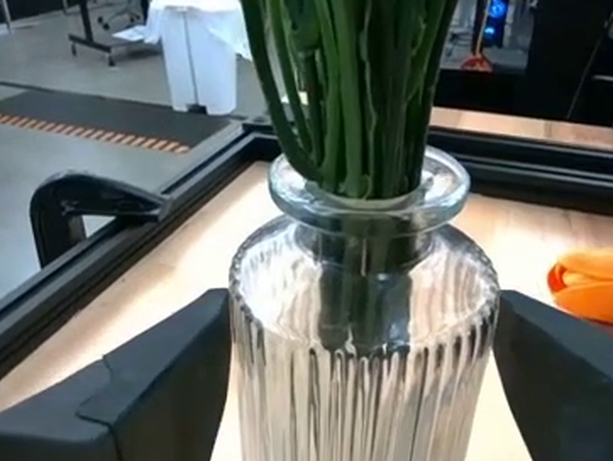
[request] How big is the gap between the gripper tips and the small vase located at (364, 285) in centimetres?
[reply] Approx. 1.7 centimeters
[request] The orange tulip, left or right of the fingertips, and how much in centimetres?
[reply] Right 11.9 centimeters
[request] Determine the axial distance between the fingertips and the orange tulip. Report lengths in centimetres.
[reply] Approx. 12.8 centimeters
